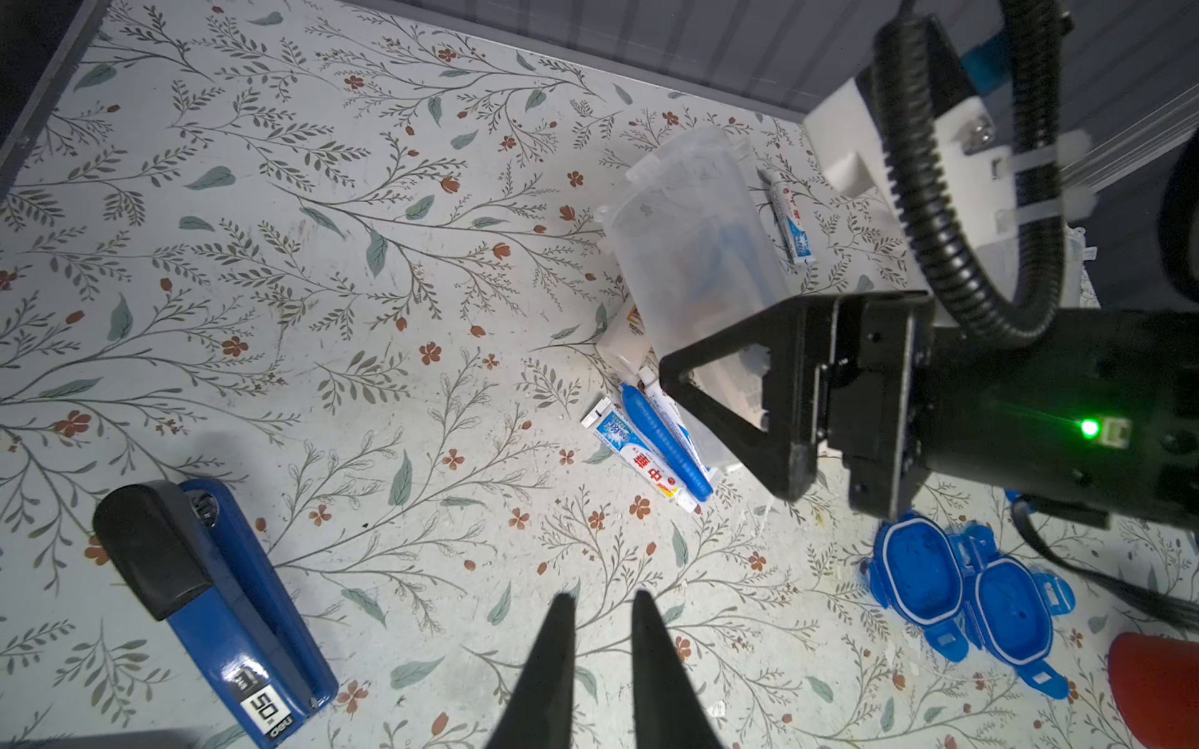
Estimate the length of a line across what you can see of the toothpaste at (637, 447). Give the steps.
Physical span ≈ 9.4 cm
Opposite edges: (592, 408), (686, 490)
Span in the image = √((686 − 592)² + (490 − 408)²) = 125 px
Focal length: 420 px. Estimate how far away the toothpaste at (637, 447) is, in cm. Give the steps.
Distance = focal length × physical span / span in the image = 420 × 9.4 / 125 = 31.6 cm
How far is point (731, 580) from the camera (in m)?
0.33
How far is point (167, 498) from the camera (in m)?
0.22
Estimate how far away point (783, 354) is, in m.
0.13
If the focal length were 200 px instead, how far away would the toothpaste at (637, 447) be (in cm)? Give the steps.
Distance = focal length × physical span / span in the image = 200 × 9.4 / 125 = 15.0 cm
